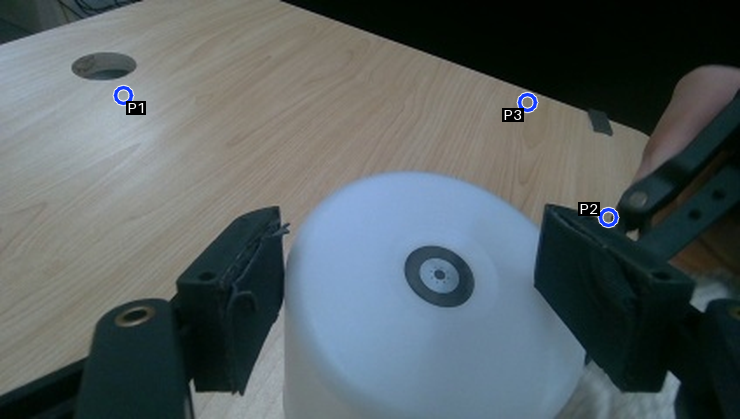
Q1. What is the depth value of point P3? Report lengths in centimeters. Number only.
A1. 42.2

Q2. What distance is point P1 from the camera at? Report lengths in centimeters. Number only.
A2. 31.8

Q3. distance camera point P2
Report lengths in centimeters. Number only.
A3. 31.4

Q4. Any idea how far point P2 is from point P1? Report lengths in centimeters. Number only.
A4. 42.1

